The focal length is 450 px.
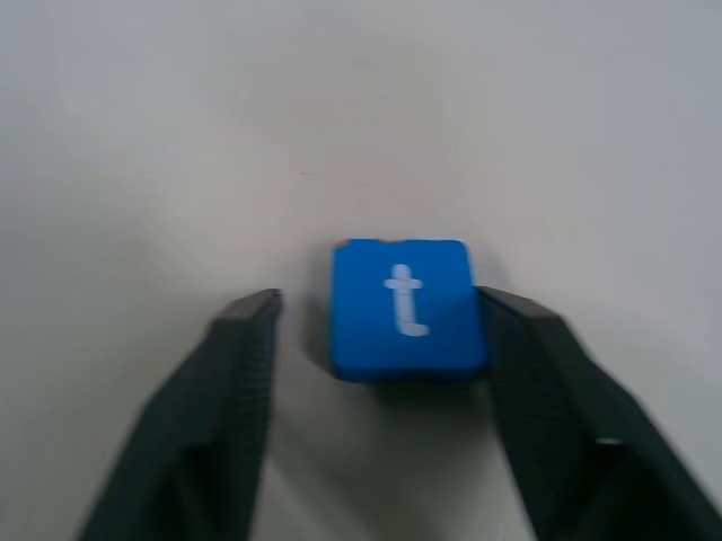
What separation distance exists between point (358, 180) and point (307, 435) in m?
0.072

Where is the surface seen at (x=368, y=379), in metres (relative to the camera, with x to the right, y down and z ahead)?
(0.003, 0.024, 0.097)

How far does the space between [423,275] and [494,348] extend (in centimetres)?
2.3

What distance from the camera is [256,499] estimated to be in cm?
8.1

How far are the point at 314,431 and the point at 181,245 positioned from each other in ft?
0.198

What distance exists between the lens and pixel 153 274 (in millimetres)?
114

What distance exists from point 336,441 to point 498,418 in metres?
0.035

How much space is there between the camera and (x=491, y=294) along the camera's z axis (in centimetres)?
9.5

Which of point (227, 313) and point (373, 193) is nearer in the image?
point (227, 313)

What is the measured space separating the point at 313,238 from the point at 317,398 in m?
0.042

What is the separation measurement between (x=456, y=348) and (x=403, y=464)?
28 millimetres

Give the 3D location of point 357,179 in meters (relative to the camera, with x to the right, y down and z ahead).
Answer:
(0.001, -0.027, 0.131)

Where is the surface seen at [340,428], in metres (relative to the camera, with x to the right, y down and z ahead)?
(-0.003, 0.035, 0.099)

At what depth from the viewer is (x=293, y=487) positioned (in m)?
0.093

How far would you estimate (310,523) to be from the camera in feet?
0.295

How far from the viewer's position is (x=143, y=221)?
0.125 meters

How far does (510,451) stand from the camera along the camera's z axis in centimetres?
8.0

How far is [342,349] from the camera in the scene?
95 mm

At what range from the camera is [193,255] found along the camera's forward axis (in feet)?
0.384

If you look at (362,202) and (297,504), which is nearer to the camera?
(297,504)
